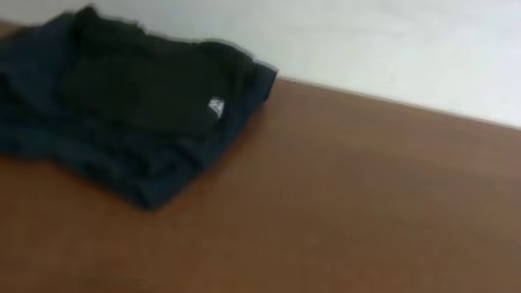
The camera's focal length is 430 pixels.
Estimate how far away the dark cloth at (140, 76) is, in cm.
40.8
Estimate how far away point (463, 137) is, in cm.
53.2
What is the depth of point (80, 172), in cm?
34.8
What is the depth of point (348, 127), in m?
0.50
